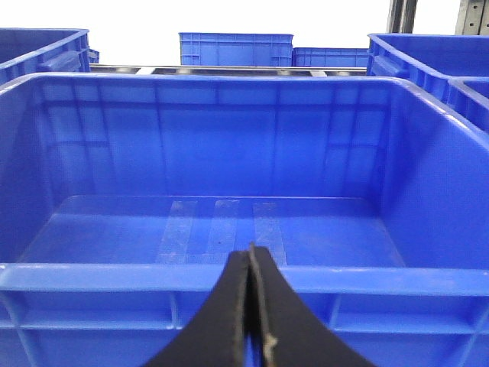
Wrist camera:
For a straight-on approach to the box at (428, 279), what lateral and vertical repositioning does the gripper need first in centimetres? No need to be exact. Move the gripper 7 cm to the right and 2 cm down.
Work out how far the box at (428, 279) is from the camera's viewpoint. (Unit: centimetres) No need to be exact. The box at (428, 279) sits about 15 cm away.
